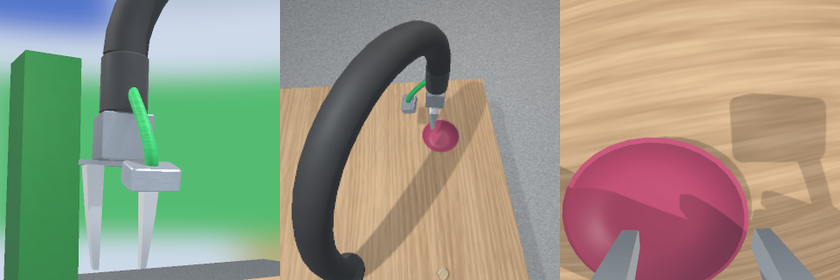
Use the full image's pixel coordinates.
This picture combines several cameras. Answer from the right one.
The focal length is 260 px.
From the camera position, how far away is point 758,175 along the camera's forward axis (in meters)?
0.178

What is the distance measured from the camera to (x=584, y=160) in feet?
0.524

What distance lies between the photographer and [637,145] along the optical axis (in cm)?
14.0

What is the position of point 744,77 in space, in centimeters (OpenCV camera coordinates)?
(2.9, -4.0, 15.9)

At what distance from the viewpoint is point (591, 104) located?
15.1 cm

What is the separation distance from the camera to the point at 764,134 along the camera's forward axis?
0.560ft

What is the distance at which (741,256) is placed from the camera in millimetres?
196

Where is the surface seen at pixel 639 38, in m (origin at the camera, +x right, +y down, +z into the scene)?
(-0.035, -0.062, 0.145)

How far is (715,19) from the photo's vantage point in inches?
5.81

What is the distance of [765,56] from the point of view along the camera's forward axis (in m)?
0.157

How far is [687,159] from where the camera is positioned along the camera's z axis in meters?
0.154
